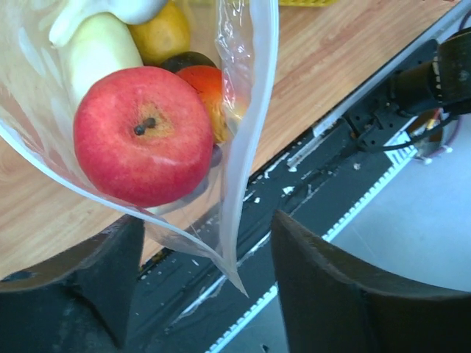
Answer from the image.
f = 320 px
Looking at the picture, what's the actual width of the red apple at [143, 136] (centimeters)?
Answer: Probably around 6.6 centimeters.
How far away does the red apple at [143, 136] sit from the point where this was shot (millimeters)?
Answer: Around 145 millimeters.
